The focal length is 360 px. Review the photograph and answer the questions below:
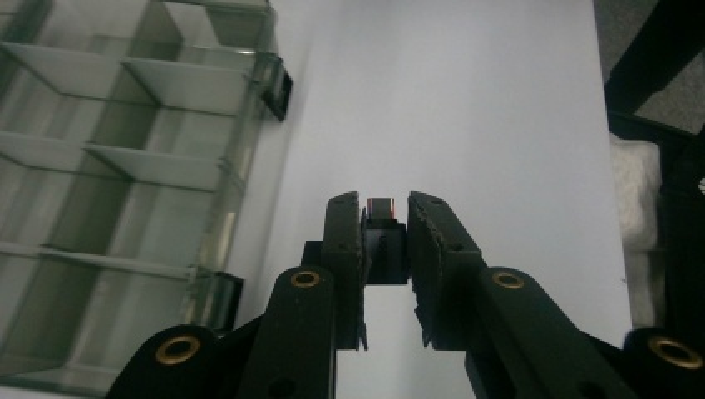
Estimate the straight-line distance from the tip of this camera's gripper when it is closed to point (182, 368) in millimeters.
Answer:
72

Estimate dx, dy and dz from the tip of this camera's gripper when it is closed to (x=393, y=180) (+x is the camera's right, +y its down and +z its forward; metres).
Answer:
(0.013, -0.018, 0.092)

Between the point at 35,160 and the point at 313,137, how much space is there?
0.148 meters

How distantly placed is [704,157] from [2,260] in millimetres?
467

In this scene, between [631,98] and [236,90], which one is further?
[631,98]

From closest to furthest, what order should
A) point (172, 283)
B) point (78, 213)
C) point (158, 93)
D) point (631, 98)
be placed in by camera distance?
point (78, 213), point (172, 283), point (158, 93), point (631, 98)

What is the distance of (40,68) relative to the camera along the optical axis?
7.65 inches

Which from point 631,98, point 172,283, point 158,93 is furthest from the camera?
point 631,98

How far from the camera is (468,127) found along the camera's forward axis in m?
0.218

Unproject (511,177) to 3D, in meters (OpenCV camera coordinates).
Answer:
(0.092, -0.013, 0.209)

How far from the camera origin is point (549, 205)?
0.205 metres

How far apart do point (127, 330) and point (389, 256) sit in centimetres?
15.4

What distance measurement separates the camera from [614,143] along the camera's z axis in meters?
0.306

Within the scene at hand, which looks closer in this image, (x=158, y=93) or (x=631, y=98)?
(x=158, y=93)

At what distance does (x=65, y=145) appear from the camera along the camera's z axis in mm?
165

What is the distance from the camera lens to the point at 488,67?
23.2cm

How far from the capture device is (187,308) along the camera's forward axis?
0.142 meters

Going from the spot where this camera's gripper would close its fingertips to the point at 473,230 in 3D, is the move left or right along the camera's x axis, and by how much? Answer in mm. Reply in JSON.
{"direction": "right", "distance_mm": 57}

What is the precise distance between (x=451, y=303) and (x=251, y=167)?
6.36 inches

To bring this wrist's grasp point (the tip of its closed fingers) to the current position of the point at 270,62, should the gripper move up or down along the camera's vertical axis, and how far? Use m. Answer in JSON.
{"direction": "up", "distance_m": 0.079}

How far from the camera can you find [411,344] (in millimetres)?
179

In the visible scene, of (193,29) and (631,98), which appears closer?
(193,29)

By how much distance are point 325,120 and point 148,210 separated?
11.0cm

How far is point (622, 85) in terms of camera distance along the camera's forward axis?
42.7 cm

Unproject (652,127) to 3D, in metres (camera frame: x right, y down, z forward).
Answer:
(0.337, -0.082, 0.402)

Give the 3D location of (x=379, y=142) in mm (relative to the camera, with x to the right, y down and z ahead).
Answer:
(16, -34, 213)

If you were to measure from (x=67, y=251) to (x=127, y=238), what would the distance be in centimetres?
3.5
